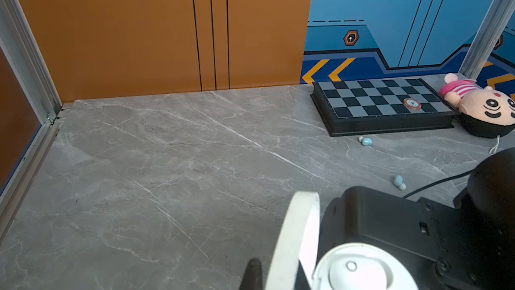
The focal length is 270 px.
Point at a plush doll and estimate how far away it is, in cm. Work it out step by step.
Location: (489, 112)
Endpoints: (469, 132), (488, 86)
Size in the image = √((488 − 469)² + (132 − 86)²) = 50 px
Real size ≈ 10.8 cm
Distance from the camera = focal length × real size ÷ size in the image = 270 × 10.8 ÷ 50 = 58.3 cm
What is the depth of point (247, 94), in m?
0.702
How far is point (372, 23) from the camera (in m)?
0.751
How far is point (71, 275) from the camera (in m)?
0.353
